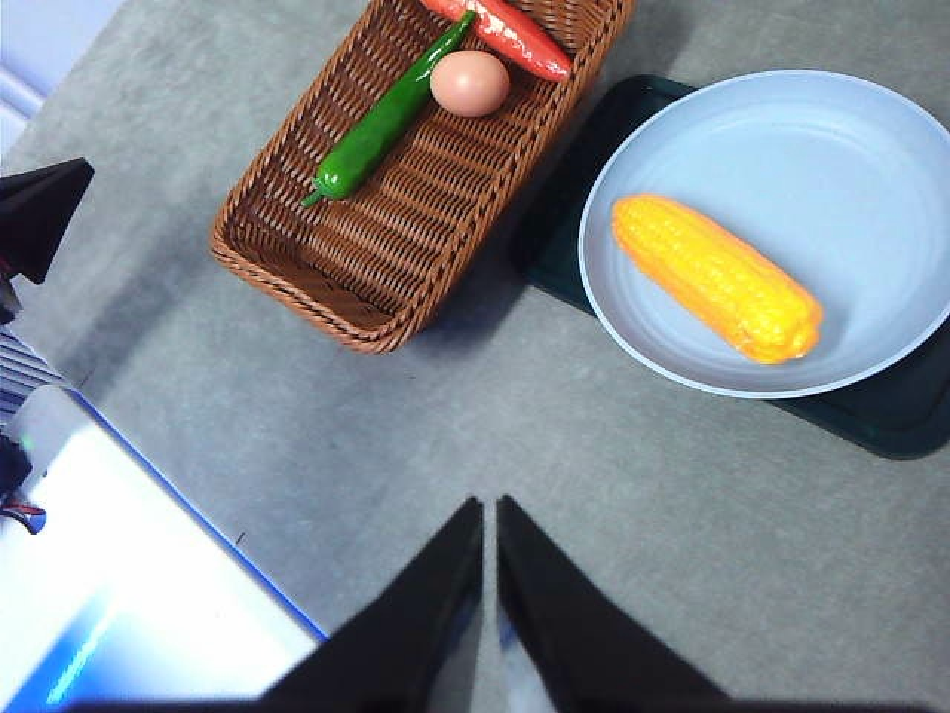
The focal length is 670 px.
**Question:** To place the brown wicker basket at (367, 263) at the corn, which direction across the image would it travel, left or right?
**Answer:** right

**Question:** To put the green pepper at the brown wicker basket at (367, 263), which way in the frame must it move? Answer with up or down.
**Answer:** down

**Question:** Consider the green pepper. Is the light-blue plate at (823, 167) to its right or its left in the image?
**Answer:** right

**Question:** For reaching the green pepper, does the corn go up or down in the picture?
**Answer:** up

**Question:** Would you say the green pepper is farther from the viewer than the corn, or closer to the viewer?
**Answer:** farther

